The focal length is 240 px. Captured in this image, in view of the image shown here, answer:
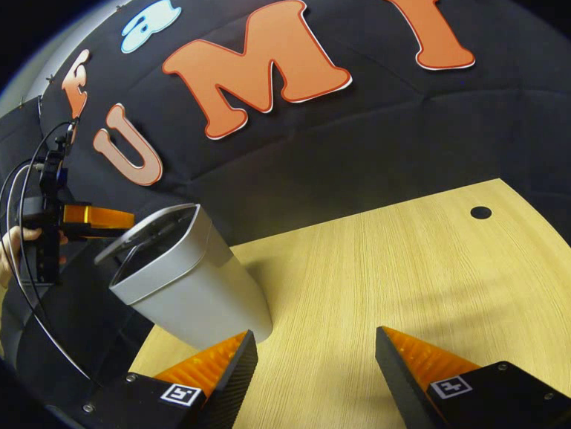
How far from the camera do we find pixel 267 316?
424 millimetres

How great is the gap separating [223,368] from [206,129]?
1.869 ft

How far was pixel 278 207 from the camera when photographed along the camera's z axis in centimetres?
64.2

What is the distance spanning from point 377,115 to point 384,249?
0.33 m

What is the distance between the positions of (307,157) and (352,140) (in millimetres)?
114

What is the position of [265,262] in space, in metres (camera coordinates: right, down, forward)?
(-0.057, 0.148, 0.647)

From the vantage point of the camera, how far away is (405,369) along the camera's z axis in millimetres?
77

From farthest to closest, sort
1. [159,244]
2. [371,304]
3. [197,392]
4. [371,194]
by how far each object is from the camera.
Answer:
[371,194] → [159,244] → [371,304] → [197,392]

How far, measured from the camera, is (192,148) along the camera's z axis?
57.0 cm

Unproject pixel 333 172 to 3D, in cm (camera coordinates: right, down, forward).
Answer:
(11.3, -11.4, 55.4)

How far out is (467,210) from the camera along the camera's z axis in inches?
16.71

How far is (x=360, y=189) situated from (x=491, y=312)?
17.00 inches

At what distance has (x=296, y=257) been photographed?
0.60m

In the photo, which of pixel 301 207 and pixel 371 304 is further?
pixel 301 207

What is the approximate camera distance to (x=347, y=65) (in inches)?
15.19

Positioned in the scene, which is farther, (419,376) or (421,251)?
(421,251)

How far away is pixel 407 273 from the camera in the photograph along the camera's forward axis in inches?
14.76

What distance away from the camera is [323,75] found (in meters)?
0.41

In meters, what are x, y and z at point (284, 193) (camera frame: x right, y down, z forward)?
(-0.002, -0.061, 0.613)

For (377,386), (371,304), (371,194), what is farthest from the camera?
(371,194)

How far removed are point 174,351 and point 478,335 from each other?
2.181ft

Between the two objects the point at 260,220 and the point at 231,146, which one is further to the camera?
the point at 260,220

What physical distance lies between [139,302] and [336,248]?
44.3 cm
